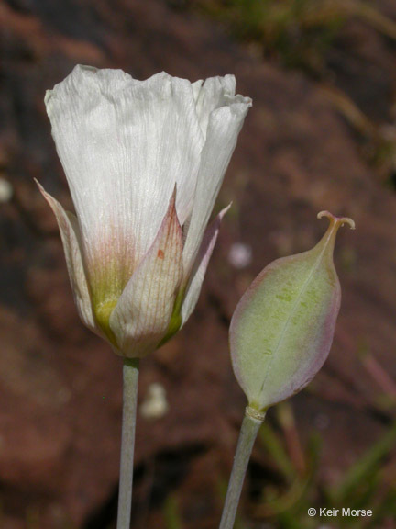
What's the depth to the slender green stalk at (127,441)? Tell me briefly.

Along the camera's viewing axis, the slender green stalk at (127,441) is 125 millimetres out.

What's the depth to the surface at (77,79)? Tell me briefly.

Along the camera's viewing axis, the surface at (77,79) is 132 millimetres out.

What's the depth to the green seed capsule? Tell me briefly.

Along the camera's viewing axis, the green seed capsule is 125 millimetres out.

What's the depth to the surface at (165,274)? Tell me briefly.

Along the camera's viewing axis, the surface at (165,274) is 126 millimetres out.

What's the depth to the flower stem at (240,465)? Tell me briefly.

Along the camera's viewing axis, the flower stem at (240,465) is 120 millimetres out.

